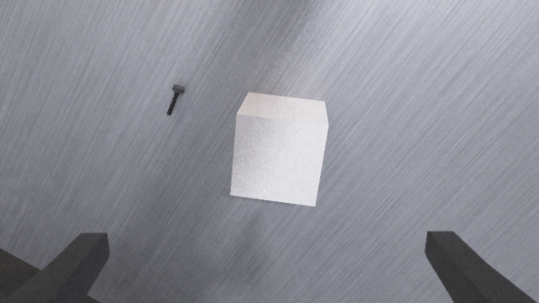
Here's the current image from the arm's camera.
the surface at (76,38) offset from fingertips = 150 mm left / 35 mm up / 249 mm forward
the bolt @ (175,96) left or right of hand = left
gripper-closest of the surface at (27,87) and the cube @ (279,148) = the cube @ (279,148)
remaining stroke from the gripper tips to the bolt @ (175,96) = 238 mm
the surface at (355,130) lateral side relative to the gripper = right
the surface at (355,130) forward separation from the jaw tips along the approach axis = 233 mm
